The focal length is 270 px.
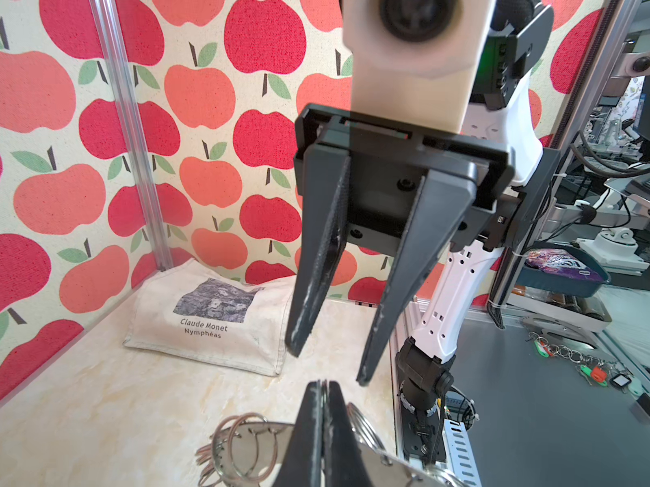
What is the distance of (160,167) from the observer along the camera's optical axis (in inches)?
30.34

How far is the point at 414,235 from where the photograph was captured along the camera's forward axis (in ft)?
0.345

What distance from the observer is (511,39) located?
17.3 centimetres

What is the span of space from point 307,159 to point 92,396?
0.662 meters

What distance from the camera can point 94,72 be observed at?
619 millimetres

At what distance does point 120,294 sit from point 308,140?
866 millimetres

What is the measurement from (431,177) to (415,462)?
0.518m

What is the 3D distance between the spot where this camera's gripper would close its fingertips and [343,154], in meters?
0.089

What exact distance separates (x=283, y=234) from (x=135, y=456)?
20.90 inches

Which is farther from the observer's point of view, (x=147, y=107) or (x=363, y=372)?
(x=147, y=107)

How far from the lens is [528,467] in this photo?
0.469 m

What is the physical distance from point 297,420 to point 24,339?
0.781 meters

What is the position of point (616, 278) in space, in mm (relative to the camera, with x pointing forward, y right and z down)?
(1022, 1075, 119)

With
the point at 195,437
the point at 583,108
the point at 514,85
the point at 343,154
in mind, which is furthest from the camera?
the point at 583,108

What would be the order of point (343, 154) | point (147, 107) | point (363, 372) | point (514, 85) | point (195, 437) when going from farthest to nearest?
point (147, 107) → point (195, 437) → point (514, 85) → point (343, 154) → point (363, 372)

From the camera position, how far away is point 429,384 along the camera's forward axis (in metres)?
0.461

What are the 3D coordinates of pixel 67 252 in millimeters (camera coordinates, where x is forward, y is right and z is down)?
(615, -588, 18)

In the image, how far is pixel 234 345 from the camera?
588 millimetres

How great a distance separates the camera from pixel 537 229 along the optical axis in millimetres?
649

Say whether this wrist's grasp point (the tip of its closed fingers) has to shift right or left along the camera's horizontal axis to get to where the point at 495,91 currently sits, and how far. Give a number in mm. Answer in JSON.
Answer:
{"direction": "right", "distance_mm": 121}

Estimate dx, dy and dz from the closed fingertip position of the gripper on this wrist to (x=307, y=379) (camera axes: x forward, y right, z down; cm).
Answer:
(48.1, -3.6, 21.6)

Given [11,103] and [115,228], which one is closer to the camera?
[11,103]

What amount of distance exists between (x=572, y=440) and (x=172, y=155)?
107.0 cm

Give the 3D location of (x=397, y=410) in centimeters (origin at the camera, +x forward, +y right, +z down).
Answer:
(53.1, 13.8, 29.9)

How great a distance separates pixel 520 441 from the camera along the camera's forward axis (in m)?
0.502

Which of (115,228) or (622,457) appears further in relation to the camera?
(115,228)

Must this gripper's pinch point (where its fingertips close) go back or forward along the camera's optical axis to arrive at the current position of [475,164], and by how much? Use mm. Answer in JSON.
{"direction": "forward", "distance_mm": 22}
